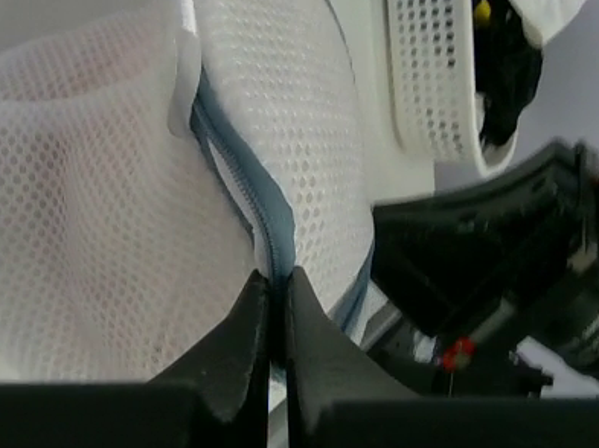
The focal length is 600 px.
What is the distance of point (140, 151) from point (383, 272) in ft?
0.53

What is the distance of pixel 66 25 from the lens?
0.26 meters

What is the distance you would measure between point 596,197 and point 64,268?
0.21 m

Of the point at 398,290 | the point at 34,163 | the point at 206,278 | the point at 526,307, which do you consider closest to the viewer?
the point at 206,278

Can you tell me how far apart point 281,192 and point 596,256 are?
141 mm

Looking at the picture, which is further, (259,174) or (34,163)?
(34,163)

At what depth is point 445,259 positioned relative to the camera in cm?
27.7

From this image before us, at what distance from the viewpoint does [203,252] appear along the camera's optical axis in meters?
0.16

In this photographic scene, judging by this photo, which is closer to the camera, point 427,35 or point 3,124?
point 3,124

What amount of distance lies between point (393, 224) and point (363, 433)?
0.831 feet

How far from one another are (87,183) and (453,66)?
0.44 metres

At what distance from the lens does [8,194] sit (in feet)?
0.61

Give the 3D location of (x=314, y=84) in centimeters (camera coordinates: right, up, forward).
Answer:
(0.4, 4.2, 17.8)

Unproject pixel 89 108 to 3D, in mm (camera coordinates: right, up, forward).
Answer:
(-62, 34, 172)

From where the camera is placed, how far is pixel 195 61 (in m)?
0.14

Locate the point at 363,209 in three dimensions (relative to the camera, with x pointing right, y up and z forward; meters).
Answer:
(0.022, 0.005, 0.206)

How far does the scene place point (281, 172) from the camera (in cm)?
14.9

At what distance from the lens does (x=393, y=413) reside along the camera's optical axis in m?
0.03

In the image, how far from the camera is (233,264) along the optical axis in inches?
6.00

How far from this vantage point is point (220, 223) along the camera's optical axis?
0.15 m

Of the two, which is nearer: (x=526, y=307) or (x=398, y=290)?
(x=526, y=307)

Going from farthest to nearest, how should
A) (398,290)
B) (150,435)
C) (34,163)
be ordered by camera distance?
1. (398,290)
2. (34,163)
3. (150,435)

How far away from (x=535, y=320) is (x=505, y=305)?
0.52 inches
